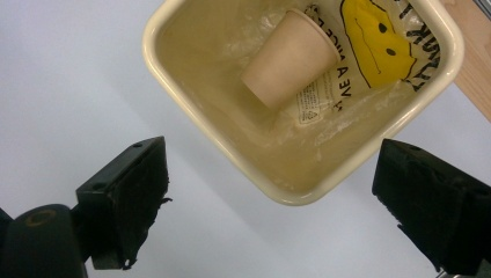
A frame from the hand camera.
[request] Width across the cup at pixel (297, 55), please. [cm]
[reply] Somewhere near 8.0 cm.
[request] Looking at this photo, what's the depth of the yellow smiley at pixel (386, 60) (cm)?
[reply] Approximately 21.2 cm.
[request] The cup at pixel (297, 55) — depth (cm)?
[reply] It's roughly 22.8 cm from the lens.
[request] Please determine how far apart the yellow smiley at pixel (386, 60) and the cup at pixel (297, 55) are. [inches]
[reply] ~3.0 in
